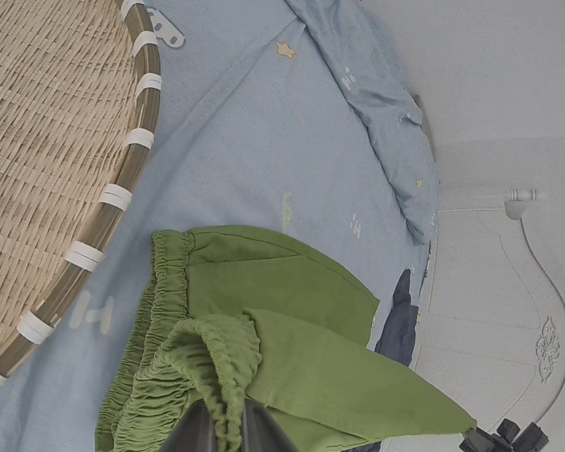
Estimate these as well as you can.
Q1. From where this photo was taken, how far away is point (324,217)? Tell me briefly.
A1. It's about 36.8 cm away.

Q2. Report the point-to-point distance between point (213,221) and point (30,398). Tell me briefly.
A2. I'd say 20.1 cm.

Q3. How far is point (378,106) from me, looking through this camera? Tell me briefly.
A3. Approximately 51.6 cm.

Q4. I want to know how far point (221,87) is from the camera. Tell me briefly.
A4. Its depth is about 23.4 cm.

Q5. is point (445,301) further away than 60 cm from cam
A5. Yep.

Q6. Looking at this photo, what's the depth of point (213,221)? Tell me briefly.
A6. The camera is 21.6 cm from point (213,221).

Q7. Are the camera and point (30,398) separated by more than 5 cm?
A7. Yep.

